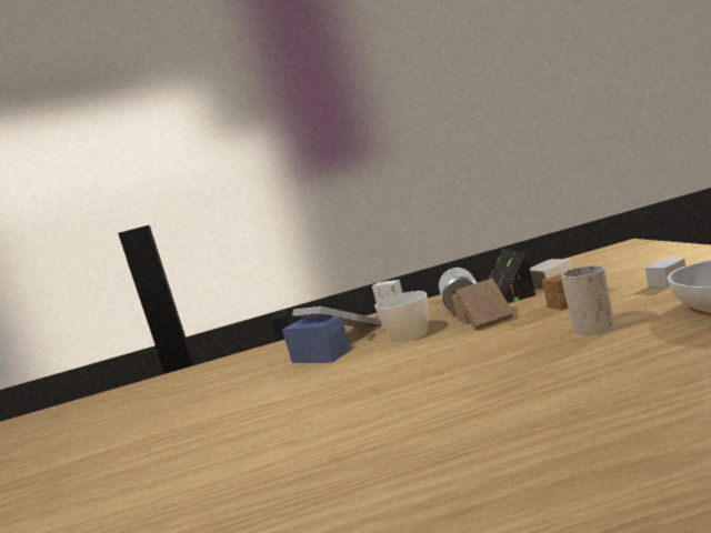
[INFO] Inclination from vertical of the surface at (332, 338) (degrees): 0
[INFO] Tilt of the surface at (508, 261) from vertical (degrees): 41
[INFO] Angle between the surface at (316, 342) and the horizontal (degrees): 90
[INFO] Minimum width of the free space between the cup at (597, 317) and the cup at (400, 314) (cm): 24.1
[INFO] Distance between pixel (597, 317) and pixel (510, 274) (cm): 29.1
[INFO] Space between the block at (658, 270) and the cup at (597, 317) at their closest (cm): 15.9
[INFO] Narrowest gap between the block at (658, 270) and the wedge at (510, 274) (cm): 19.1
